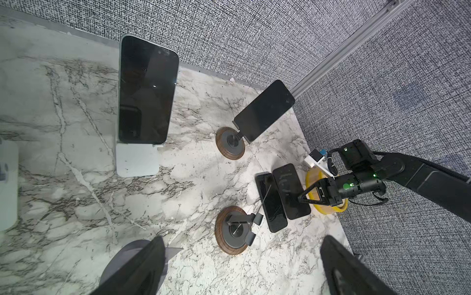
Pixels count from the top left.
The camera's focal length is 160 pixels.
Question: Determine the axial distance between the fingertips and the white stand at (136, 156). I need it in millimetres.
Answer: 200 millimetres

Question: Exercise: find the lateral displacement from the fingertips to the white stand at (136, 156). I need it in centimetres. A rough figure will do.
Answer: left by 19 centimetres

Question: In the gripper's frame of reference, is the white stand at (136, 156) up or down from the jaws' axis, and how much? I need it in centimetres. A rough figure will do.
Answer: down by 6 centimetres

